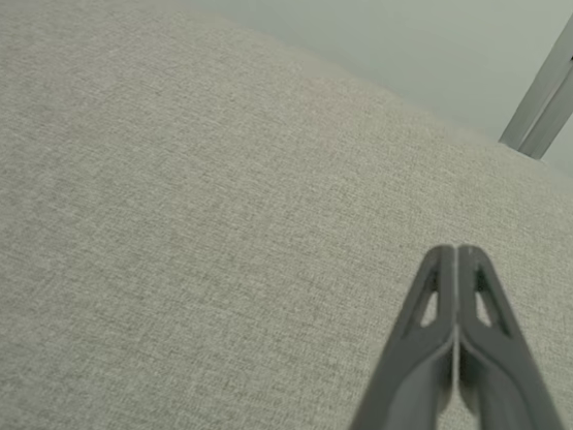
camera distance: the spot at (255, 333) less than the spot at (122, 420)?
Answer:
No
Give me the depth of the spot at (319, 209).
Answer:
Roughly 27.5cm
Is the spot at (213, 209) nearer than 61cm to the camera or not?
Answer:
Yes
What is the depth value of the spot at (1, 94)?
Answer:
Roughly 29.2cm
Calculate the distance from the spot at (1, 94) to the spot at (122, 420).
Answer:
Roughly 18.7cm
Can you tell me which is farther away, the spot at (233, 195) or the spot at (309, 356)?
Answer:
The spot at (233, 195)
Judging from the image, how far is the spot at (213, 209) from the spot at (319, 209)?
Answer:
Roughly 5.3cm
